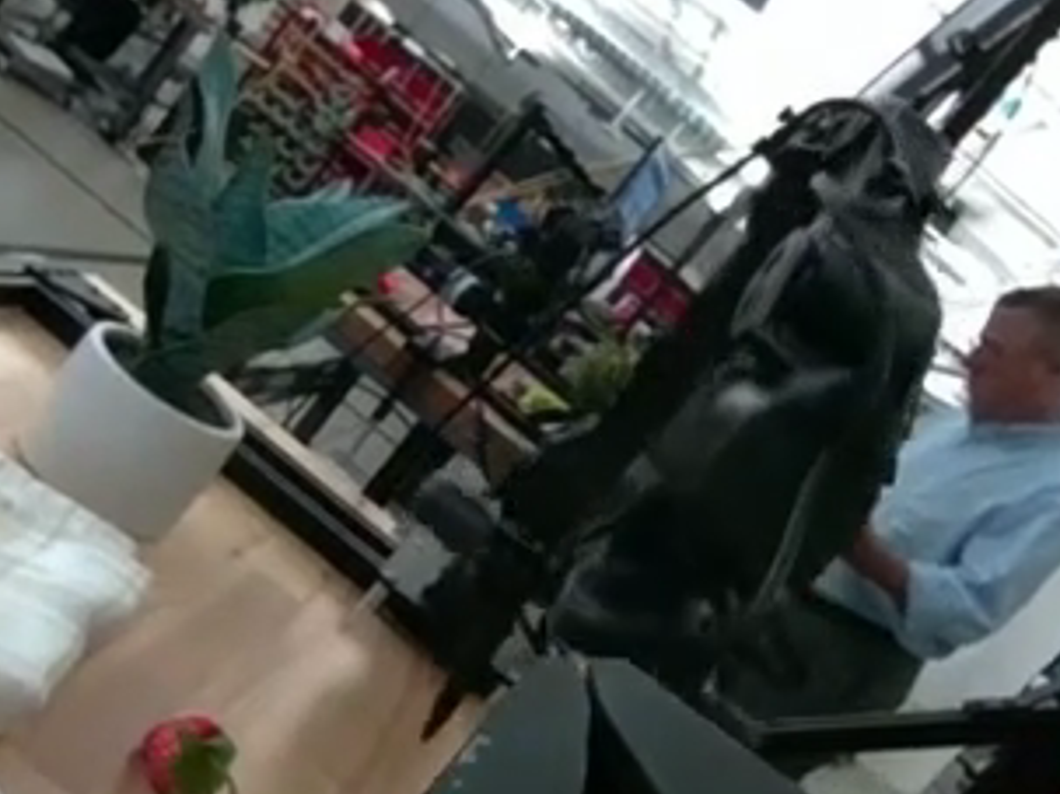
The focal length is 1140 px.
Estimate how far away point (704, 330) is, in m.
0.69
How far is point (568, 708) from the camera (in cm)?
9.2
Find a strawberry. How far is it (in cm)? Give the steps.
Pixel: (183, 753)
Edges: (149, 779), (235, 750)
Size in the image = √((235 - 149)² + (779 - 750)²) = 91 px
Actual size ≈ 3.4 cm
Depth = focal length · actual size / size in the image = 1140 · 3.4 / 91 = 42.6 cm
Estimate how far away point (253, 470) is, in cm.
77.7
